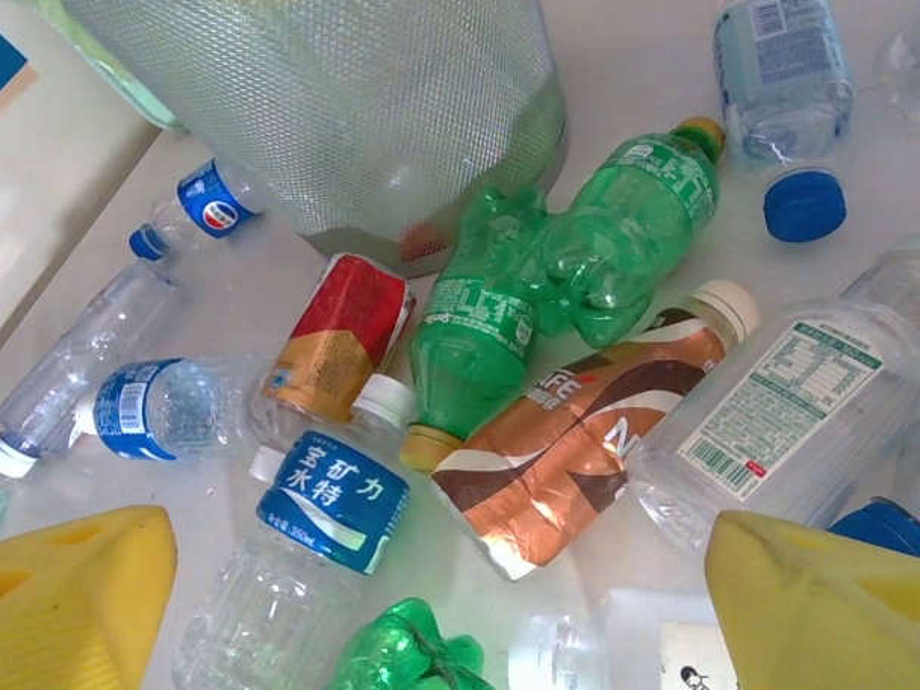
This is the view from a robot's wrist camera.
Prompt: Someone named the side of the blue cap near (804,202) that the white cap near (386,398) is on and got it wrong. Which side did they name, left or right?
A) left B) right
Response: B)

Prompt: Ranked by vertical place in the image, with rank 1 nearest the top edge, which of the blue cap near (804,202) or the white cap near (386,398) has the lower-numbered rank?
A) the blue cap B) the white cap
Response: A)

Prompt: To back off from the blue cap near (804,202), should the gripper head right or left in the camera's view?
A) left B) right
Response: A)

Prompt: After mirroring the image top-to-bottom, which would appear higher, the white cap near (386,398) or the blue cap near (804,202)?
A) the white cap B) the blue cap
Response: A)

